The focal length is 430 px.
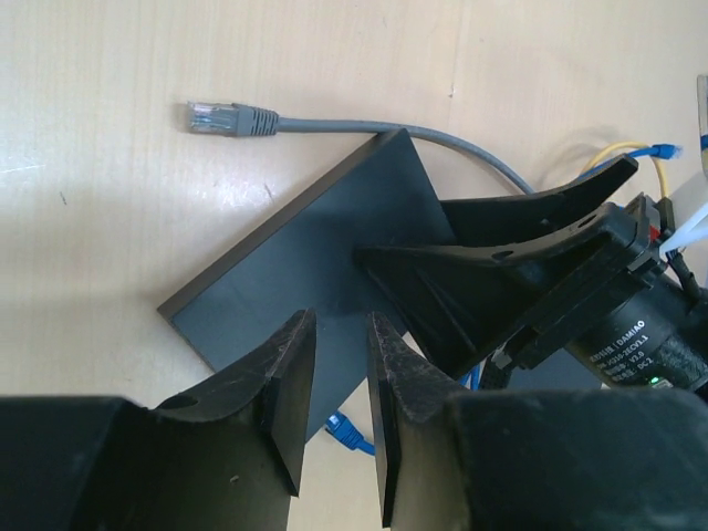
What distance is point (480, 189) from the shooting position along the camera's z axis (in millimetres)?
317

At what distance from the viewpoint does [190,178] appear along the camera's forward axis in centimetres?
19.8

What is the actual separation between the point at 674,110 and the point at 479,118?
360mm

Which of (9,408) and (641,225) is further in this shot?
(641,225)

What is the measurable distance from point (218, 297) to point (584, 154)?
1.196 feet

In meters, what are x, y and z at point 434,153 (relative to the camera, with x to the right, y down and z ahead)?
(0.051, -0.078, 0.285)

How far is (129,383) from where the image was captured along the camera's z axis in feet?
0.633

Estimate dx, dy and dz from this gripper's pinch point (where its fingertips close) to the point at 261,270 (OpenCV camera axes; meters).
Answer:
(-0.038, -0.017, 0.048)

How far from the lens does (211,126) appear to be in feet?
0.629

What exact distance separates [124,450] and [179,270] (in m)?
0.174

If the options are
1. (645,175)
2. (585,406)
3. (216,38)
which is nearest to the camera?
(585,406)

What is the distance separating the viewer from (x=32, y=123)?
0.530 ft

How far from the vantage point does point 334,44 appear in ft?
0.763

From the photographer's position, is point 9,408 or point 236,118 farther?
point 236,118

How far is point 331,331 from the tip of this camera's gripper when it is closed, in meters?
0.077

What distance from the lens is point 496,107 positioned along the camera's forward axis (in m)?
0.317

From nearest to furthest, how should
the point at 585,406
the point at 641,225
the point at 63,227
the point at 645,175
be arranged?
1. the point at 585,406
2. the point at 641,225
3. the point at 63,227
4. the point at 645,175

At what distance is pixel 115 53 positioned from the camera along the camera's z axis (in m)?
0.174

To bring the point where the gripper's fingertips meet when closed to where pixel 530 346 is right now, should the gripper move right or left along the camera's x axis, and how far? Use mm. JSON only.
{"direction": "right", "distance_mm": 83}

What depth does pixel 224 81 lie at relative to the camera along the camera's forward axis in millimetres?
201

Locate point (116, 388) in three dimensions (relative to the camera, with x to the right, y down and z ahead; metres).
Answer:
(-0.106, 0.052, 0.190)

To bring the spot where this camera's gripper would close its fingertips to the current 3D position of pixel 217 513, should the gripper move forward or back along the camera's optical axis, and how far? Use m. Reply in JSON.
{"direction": "back", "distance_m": 0.089}

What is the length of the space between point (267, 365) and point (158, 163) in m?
0.134

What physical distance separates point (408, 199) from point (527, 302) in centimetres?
9.5

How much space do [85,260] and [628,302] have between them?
8.86 inches

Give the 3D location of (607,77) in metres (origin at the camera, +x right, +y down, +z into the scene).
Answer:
(0.239, -0.184, 0.407)

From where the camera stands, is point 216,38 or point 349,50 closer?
point 216,38
